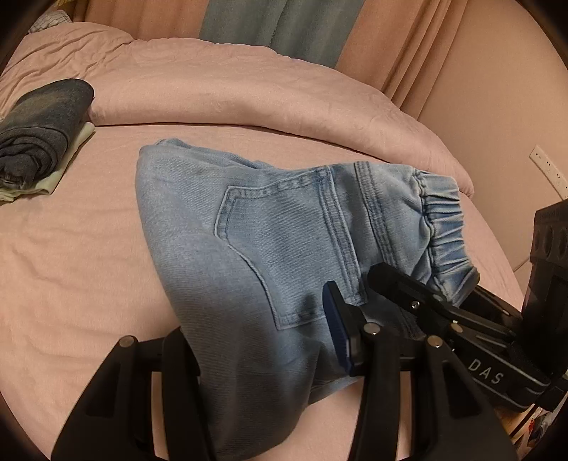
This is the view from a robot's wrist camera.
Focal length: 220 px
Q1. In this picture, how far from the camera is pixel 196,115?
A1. 32.3 centimeters

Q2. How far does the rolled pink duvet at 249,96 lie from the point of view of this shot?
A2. 33.4 centimeters

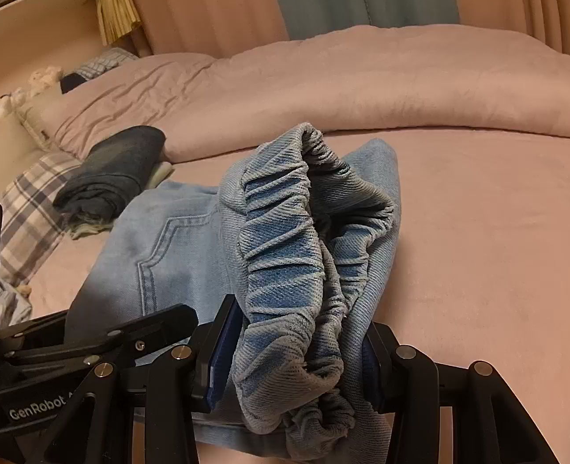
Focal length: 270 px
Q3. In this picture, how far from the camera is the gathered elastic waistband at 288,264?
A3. 8.7 centimeters

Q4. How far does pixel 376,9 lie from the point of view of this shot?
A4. 77.6 centimeters

